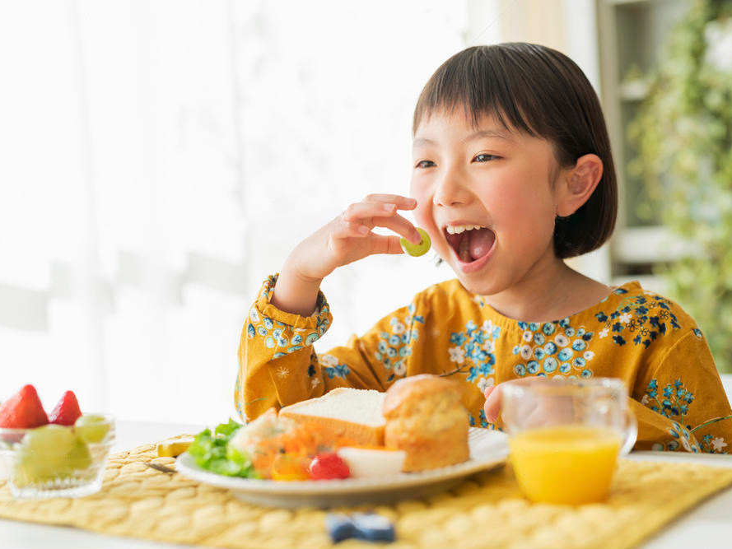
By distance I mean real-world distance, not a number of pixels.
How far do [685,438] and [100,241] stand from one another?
4.34ft

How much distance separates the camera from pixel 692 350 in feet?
3.87

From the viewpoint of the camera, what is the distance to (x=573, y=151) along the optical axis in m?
1.27

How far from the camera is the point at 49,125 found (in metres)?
1.73

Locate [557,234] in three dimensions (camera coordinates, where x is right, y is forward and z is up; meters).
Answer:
(0.32, 1.38, 0.07)

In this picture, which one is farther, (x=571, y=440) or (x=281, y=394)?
(x=281, y=394)

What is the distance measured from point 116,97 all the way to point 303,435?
1.36 meters

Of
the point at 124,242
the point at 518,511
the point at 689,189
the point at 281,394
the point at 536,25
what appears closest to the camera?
the point at 518,511

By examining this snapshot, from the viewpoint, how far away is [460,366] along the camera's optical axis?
133 centimetres

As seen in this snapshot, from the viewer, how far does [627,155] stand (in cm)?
361

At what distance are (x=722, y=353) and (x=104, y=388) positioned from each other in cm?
259

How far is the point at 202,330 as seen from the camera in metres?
2.11

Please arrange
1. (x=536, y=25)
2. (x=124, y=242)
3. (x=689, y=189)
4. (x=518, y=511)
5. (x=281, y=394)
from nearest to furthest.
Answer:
(x=518, y=511) → (x=281, y=394) → (x=124, y=242) → (x=536, y=25) → (x=689, y=189)

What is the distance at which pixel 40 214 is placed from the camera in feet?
5.65

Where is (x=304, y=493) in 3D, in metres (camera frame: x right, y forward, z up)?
(-0.05, 0.67, -0.17)

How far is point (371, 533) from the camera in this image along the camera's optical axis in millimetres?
587

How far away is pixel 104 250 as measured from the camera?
187 cm

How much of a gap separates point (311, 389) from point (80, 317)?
807 millimetres

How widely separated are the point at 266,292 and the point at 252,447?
1.48 ft

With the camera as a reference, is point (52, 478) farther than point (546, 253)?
No

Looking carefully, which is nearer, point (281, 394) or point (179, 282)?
point (281, 394)

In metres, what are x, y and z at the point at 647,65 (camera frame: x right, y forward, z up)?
(1.19, 3.52, 0.88)

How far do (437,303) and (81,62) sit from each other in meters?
0.94
